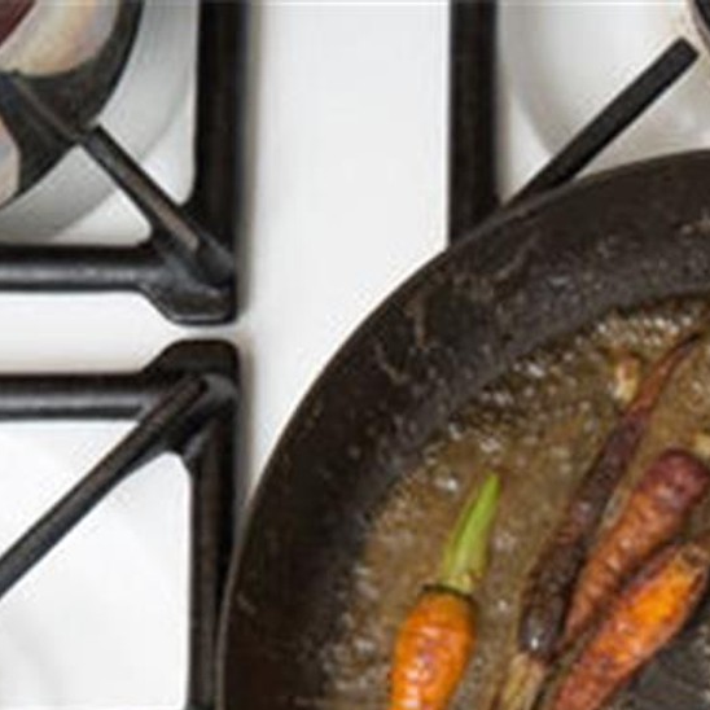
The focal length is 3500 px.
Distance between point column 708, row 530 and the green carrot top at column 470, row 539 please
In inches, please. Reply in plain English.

My estimate is 3 inches.

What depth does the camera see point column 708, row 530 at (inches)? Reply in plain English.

It's roughly 39 inches from the lens.

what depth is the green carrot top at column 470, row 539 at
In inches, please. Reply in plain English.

The green carrot top at column 470, row 539 sits about 39 inches away.

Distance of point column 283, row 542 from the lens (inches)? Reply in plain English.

The camera is 39 inches from point column 283, row 542.

